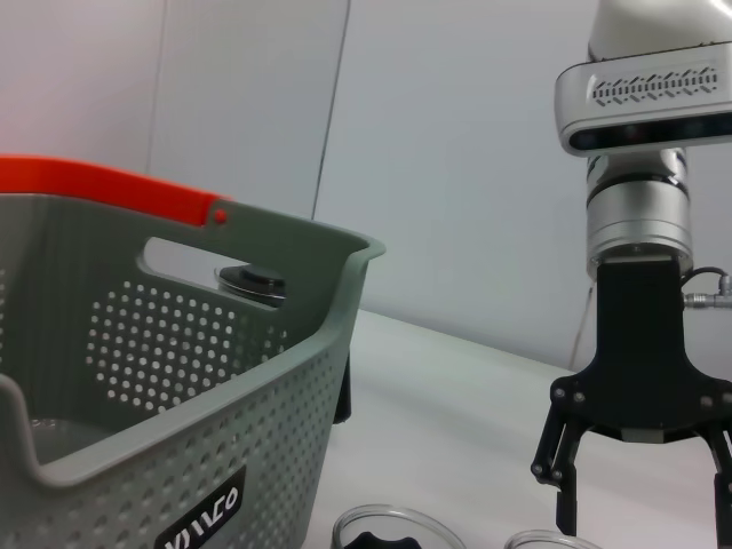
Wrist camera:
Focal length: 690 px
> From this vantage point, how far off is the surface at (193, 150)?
97.2 centimetres
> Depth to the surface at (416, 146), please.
91.4 centimetres
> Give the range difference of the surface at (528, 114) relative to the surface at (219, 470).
60.4 centimetres
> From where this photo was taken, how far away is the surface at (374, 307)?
97.4 centimetres
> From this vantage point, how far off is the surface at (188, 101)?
95.5 centimetres
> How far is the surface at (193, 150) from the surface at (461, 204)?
37.7 centimetres
